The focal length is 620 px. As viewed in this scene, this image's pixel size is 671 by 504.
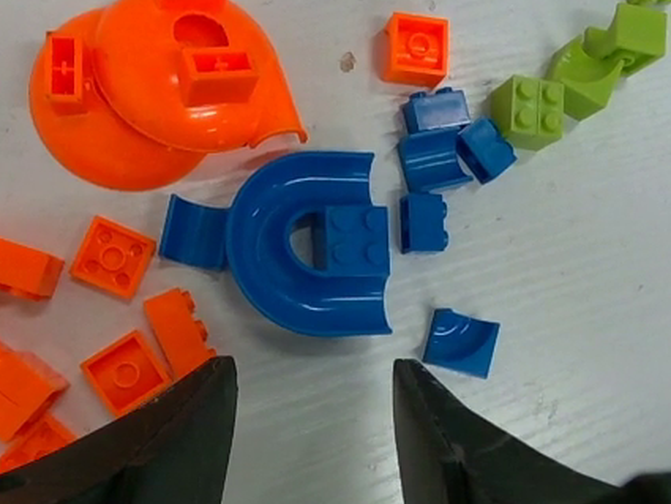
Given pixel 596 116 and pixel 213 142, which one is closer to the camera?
pixel 213 142

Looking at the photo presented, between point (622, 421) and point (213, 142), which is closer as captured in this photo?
point (213, 142)

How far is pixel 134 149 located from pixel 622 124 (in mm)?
143

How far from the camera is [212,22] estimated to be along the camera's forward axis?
151mm

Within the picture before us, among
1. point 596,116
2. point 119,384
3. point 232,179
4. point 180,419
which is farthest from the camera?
point 596,116

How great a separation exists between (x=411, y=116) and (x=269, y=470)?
0.335 ft

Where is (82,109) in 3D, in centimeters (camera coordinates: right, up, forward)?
(-5.8, 3.3, 14.6)

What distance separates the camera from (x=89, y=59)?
5.76 inches

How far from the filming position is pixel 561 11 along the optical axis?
7.52 inches

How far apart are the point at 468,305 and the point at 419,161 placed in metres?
0.042

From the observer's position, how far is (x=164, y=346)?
0.490 feet

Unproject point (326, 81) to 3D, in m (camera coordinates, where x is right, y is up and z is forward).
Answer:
(-0.003, 0.046, 0.173)

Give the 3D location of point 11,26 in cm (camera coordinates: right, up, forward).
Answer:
(-8.0, 5.6, 15.9)

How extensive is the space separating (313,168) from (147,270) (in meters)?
0.049

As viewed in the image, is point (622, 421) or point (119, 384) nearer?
point (119, 384)

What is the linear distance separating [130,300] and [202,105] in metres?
0.052

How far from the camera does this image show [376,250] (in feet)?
0.492

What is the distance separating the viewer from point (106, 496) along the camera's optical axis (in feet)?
0.224

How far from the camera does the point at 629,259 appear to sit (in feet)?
0.611

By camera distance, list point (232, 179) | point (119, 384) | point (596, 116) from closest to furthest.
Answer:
1. point (119, 384)
2. point (232, 179)
3. point (596, 116)

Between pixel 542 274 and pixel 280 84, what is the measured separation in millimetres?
91

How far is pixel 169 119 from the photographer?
0.144 m

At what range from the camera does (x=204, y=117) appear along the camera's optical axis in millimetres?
146
